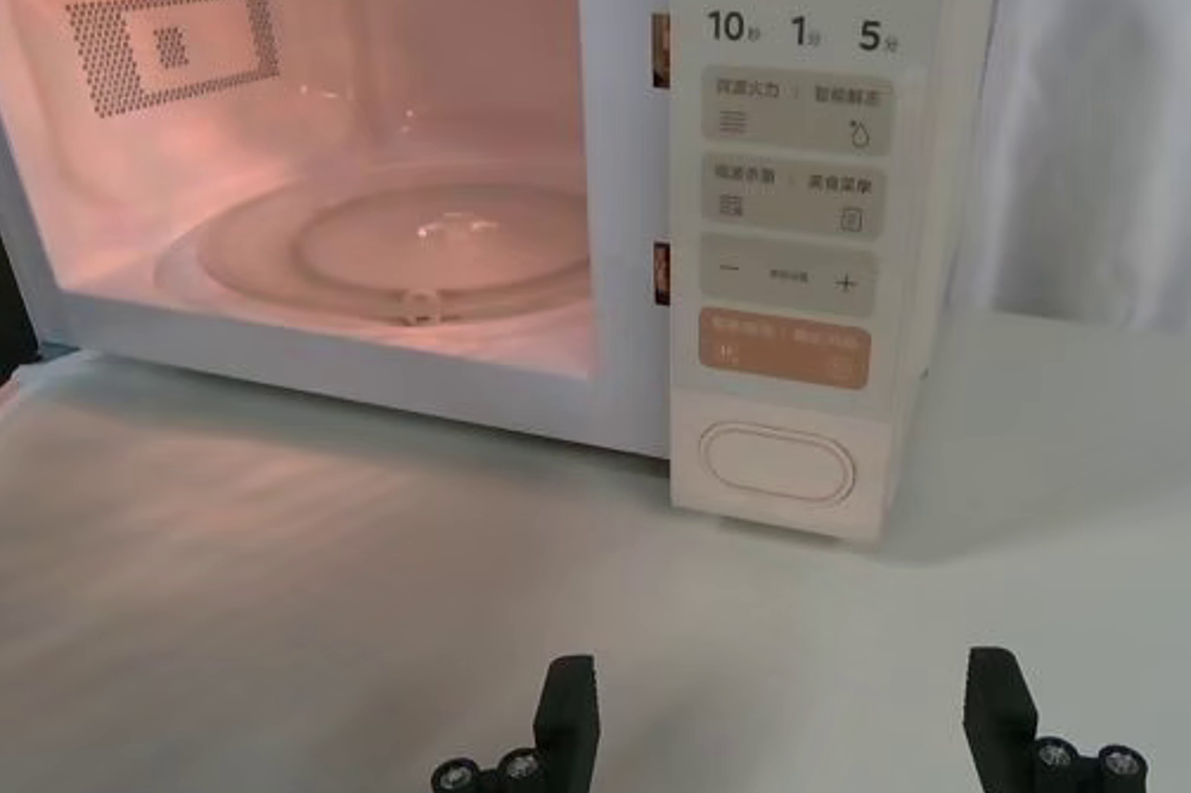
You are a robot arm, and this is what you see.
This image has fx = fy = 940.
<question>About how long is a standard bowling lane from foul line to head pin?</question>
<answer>It is about 18.3 metres, or 60 feet, long.</answer>
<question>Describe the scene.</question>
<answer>A white microwave stands open on a pale surface, with a warm glow lighting its empty interior and round turntable. Its control panel on the right has grey buttons, one orange button and a large rounded button at the bottom. Two black gripper fingers reach in from the lower edge.</answer>
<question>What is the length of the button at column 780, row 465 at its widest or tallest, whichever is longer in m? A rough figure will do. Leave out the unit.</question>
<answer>0.06</answer>
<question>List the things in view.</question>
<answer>In view are an open microwave with a turntable and control panel, a pale surface, a whitish fabric-like backdrop and two black gripper fingers.</answer>
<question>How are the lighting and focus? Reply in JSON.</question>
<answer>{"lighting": "dim, with a warm pinkish glow on the left", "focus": "slightly soft"}</answer>
